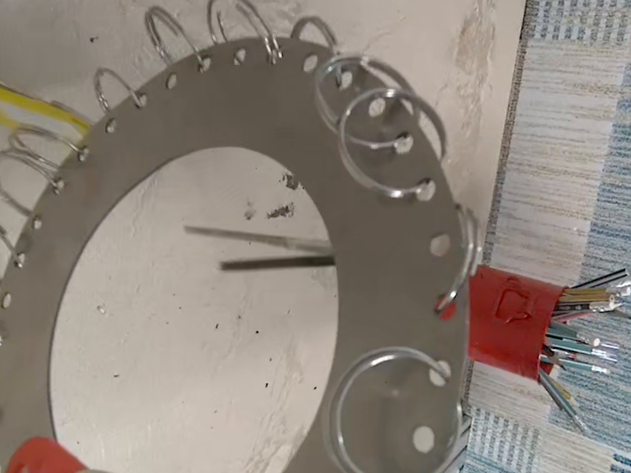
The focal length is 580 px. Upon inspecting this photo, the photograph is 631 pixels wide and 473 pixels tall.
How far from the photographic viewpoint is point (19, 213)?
0.760 feet

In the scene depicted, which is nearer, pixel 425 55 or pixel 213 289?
pixel 213 289

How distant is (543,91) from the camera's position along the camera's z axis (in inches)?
26.26

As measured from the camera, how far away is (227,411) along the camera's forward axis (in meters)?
0.343

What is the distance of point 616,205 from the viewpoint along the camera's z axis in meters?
0.623

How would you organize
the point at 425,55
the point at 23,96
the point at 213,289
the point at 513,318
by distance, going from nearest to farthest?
the point at 23,96 → the point at 213,289 → the point at 425,55 → the point at 513,318

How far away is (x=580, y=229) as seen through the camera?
649mm

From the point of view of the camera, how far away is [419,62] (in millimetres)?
453

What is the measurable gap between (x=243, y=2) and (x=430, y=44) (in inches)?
8.00

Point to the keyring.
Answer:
[223,102]

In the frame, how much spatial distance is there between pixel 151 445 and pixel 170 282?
8.2 centimetres

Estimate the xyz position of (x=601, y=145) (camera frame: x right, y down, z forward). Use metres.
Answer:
(0.320, -0.093, 0.631)

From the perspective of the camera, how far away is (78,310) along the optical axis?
0.255 metres

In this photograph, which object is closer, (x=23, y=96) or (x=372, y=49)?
(x=23, y=96)

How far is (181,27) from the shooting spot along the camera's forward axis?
0.276 metres

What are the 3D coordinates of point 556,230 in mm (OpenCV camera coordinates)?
(288, -6, 667)

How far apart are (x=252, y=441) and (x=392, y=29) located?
277 mm

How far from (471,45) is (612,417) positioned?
434 millimetres
